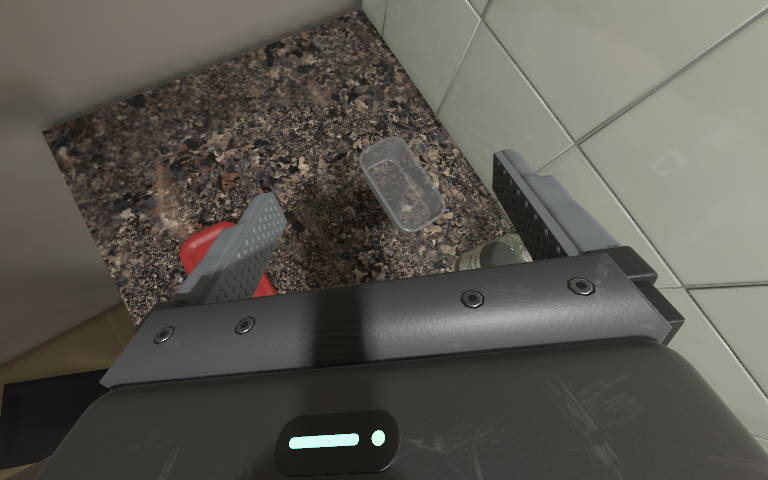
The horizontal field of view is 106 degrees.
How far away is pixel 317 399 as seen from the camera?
49mm

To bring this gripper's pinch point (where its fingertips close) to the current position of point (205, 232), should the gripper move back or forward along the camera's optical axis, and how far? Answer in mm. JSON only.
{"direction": "forward", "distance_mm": 311}

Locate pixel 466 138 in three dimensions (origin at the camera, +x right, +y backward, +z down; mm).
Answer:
(150, -530, -185)

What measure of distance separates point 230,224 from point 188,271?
3.64 inches

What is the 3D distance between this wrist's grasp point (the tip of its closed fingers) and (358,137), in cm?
43.3

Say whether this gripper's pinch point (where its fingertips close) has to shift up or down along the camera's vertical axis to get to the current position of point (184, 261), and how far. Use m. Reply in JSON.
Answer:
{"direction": "down", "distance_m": 0.059}

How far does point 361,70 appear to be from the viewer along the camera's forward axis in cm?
57.9

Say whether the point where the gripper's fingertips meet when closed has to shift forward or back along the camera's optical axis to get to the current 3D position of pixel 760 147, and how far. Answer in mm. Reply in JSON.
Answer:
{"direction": "forward", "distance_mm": 76}

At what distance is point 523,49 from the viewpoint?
1.152 ft

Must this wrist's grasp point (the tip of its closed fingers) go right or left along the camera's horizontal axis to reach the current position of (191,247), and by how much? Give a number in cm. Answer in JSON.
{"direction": "left", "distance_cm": 30.0}

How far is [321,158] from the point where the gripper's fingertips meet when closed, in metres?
0.414

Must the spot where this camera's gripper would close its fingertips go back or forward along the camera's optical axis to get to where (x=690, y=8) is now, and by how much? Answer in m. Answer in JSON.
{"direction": "forward", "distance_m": 0.071}

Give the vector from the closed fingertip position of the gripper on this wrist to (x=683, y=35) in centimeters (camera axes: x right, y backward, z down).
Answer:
(23.9, -8.1, -13.7)

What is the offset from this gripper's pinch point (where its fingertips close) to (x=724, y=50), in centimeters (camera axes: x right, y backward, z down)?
(25.5, -6.7, -11.5)

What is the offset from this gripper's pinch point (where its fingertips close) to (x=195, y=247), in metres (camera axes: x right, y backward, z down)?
(-0.295, -0.308, 0.038)

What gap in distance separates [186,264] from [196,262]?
0.043 ft

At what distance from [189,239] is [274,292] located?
0.159 metres

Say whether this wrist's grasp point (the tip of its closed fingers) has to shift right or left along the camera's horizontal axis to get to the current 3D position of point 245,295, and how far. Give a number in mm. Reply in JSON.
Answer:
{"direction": "left", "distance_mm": 54}

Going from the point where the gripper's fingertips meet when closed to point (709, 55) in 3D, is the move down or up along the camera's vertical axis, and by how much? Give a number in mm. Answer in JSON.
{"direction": "up", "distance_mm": 117}

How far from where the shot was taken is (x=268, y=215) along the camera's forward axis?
144 millimetres
